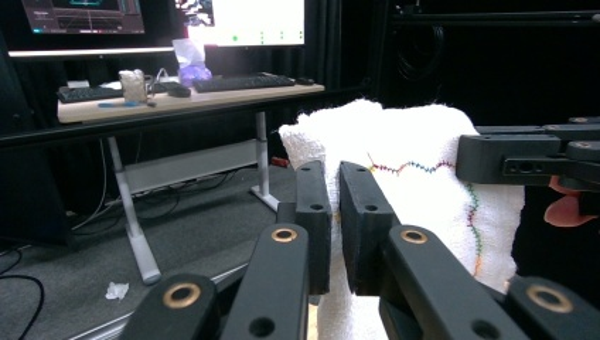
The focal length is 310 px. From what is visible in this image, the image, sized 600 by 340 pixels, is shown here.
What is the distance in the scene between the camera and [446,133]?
0.144 metres

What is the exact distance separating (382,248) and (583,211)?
0.157 metres

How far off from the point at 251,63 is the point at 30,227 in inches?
51.29

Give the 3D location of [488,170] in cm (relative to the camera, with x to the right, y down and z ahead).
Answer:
(9.1, 0.1, 14.5)

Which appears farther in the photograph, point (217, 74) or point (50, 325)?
point (217, 74)

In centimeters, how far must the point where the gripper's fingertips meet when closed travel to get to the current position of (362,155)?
1.8

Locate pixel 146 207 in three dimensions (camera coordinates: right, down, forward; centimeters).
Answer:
(-90.7, 22.6, 181.6)

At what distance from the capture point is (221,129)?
197.6cm

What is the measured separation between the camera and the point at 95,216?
1686 millimetres

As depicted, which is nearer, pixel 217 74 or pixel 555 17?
pixel 555 17

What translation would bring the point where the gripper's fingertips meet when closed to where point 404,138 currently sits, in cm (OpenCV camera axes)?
(3.4, -2.0, 1.8)

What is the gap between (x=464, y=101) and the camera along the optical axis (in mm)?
1211

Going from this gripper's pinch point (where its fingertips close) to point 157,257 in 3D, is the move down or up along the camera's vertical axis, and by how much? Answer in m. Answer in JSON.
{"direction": "down", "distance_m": 0.404}

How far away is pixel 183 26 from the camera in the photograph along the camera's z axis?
1.282 metres

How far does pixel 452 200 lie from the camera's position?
0.150m

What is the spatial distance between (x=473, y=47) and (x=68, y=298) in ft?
6.081

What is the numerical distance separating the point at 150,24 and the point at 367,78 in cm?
98.1

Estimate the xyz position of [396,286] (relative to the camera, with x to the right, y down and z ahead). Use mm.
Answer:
(21, 26, 66)

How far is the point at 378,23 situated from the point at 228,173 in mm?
1432

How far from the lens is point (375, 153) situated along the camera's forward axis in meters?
0.120

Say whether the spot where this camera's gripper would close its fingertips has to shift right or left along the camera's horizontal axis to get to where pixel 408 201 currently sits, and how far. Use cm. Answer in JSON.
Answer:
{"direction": "right", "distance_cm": 3.6}

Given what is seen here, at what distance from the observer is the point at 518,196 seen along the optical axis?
0.164m

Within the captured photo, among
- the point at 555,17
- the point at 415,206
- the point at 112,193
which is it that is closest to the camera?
the point at 415,206

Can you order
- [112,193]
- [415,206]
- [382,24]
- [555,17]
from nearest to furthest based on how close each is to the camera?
[415,206]
[555,17]
[382,24]
[112,193]

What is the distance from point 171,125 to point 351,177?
0.959m

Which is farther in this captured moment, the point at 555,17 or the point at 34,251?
the point at 34,251

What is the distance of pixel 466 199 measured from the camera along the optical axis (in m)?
0.157
